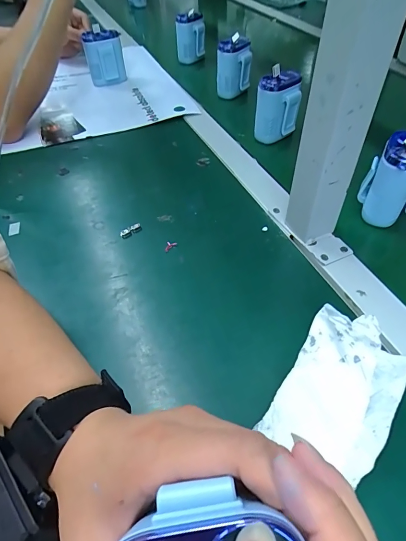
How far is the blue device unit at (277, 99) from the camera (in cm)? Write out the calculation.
Opposite edges: (278, 63), (271, 144)
Real span ≈ 11.4 cm
Span in the image = sqrt((278 - 271)^2 + (144 - 63)^2) = 81 px
Focal length ≈ 350 px
Depth = focal length * real span / span in the image = 350 * 11.4 / 81 = 49.3 cm
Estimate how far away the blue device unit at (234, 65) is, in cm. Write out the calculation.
Opposite edges: (235, 32), (234, 98)
Real span ≈ 11.3 cm
Span in the image = sqrt((235 - 234)^2 + (98 - 32)^2) = 66 px
Depth = focal length * real span / span in the image = 350 * 11.3 / 66 = 59.9 cm
